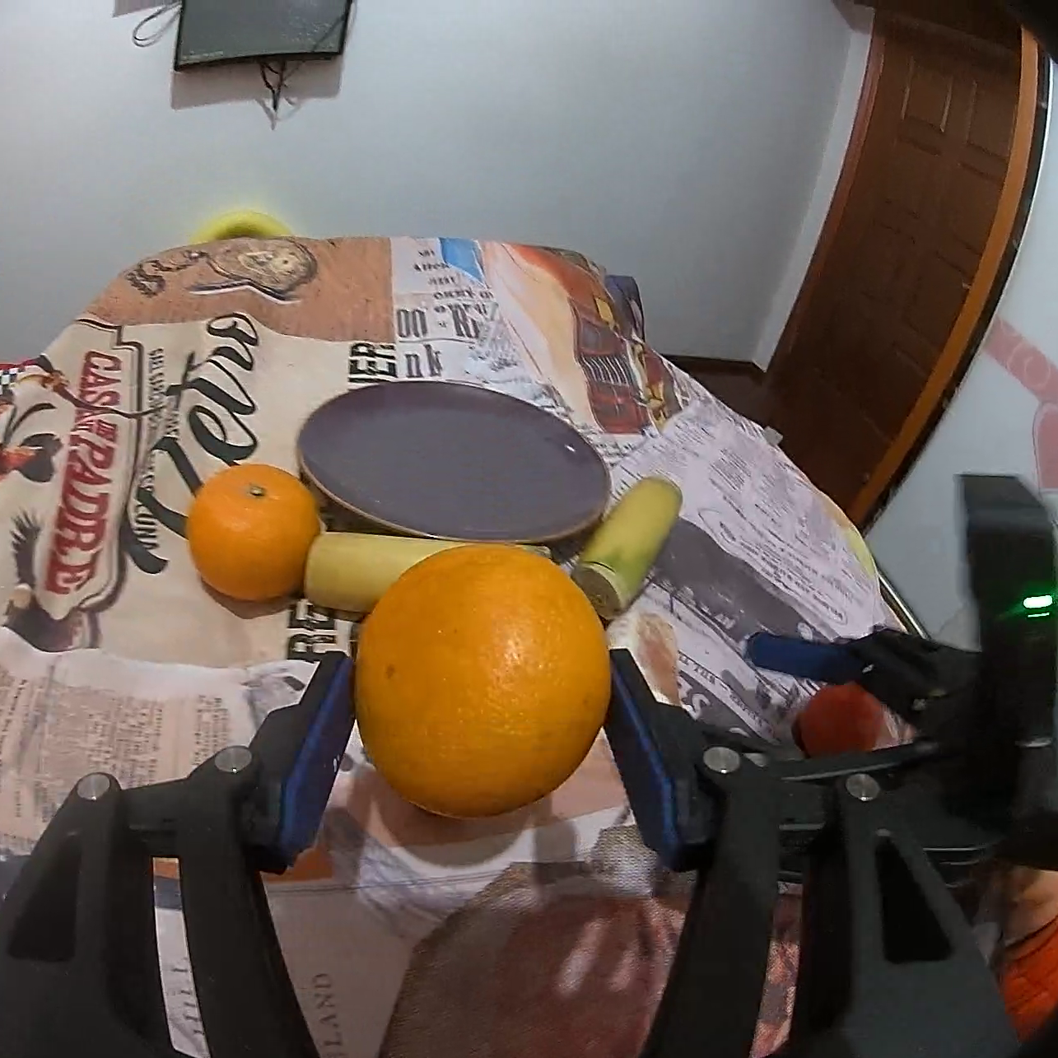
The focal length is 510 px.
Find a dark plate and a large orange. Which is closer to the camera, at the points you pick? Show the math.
Dark plate: pixel (421, 459), depth ≈ 31.9 cm
Large orange: pixel (480, 667), depth ≈ 9.2 cm
Comparison: 9.2 < 31.9
Closer: large orange
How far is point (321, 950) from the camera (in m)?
0.116
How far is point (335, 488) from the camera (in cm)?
25.4
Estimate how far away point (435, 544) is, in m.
0.224
